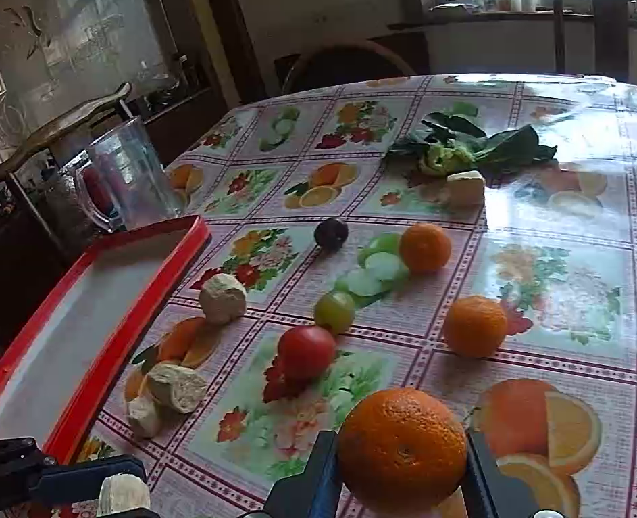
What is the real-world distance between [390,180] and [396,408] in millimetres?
335

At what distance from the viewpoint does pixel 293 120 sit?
1.883 feet

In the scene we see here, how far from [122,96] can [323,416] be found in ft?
3.508

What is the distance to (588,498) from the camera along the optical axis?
0.411ft

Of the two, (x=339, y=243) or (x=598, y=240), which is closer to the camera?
(x=598, y=240)

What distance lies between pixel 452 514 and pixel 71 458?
0.267 metres

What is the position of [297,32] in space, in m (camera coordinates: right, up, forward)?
(-0.146, 1.082, 1.780)

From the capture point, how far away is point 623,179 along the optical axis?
28.8 centimetres

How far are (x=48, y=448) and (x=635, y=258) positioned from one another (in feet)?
1.401

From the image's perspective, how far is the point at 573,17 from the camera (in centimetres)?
105.9

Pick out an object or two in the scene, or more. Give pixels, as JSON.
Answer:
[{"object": "glass jug", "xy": [125, 180]}]

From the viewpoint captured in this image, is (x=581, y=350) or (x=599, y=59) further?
(x=599, y=59)

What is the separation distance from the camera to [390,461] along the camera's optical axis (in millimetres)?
91

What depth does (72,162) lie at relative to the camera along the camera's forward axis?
813mm

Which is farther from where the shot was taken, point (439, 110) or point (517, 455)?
point (439, 110)

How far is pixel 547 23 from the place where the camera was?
1.161m

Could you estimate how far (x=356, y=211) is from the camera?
0.380 m

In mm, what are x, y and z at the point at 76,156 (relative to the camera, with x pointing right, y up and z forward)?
(-563, 256, 825)
